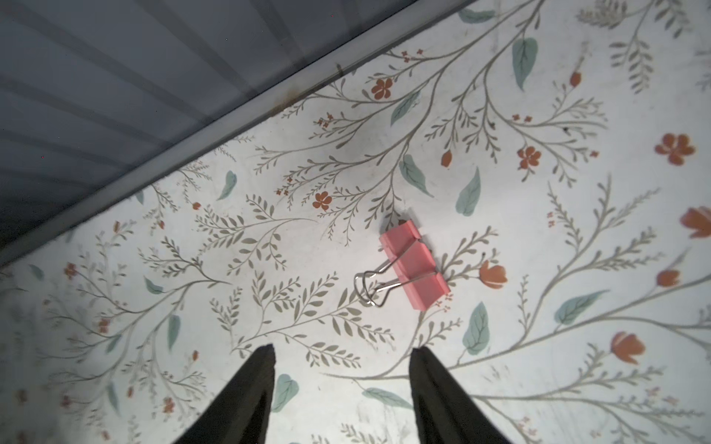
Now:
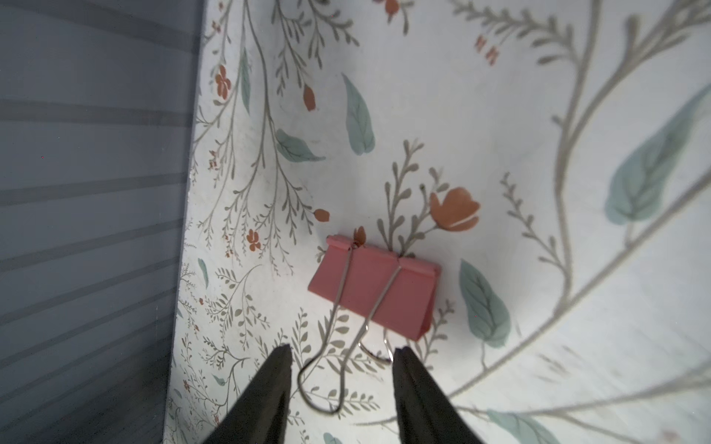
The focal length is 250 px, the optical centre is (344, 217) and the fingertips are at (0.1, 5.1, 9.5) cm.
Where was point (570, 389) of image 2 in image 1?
[496, 387]
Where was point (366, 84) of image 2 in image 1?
[486, 184]
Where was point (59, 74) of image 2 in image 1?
out of view
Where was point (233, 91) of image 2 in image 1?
[389, 102]
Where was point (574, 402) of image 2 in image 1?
[494, 394]
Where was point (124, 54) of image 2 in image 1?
out of view
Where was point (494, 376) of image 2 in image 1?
[460, 370]
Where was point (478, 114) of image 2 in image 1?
[531, 241]
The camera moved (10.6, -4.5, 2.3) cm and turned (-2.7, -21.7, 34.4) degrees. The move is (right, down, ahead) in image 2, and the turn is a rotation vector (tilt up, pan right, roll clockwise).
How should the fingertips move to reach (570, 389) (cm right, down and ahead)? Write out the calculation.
Same point in image 1: (496, 387)
Lens distortion: small
Corrected for the turn = (496, 387) rotated by (2.7, 21.7, -34.4) degrees = (785, 247)
Shift in x = 785 − 570 = 215 px
Pixels from centre = 785 − 344 = 441 px
Depth = (focal length × move right − pixels from centre × move ahead) / shift = (250 × 10.6 − 441 × 2.3) / 215 = (2650 − 1014.3) / 215 = 1635.7 / 215 = 7.6 cm
Right of the camera ≈ 6.9 cm
Down from the camera ≈ 4.9 cm
From the fingertips = (right, down, depth) − fingertips = (6.9, 4.9, 7.6) − (0.1, 5.1, 9.5) = (6.8, -0.2, -1.9) cm
Between the fingers? no
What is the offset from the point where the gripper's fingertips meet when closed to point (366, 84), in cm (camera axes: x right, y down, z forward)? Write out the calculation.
Same point in image 1: (486, 184)
Lens distortion: small
Corrected for the turn = (486, 184) rotated by (2.7, 21.7, -34.4) degrees = (579, 23)
Shift in x = 579 − 366 = 213 px
Pixels from centre = 579 − 344 = 235 px
Depth = (focal length × move right − pixels from centre × move ahead) / shift = (250 × 10.6 − 235 × 2.3) / 213 = (2650 − 540.5) / 213 = 2109.5 / 213 = 9.9 cm
Right of the camera ≈ 0.9 cm
Down from the camera ≈ -4.9 cm
From the fingertips = (right, down, depth) − fingertips = (0.9, -4.9, 9.9) − (0.1, 5.1, 9.5) = (0.8, -10.0, 0.4) cm
Between the fingers? no
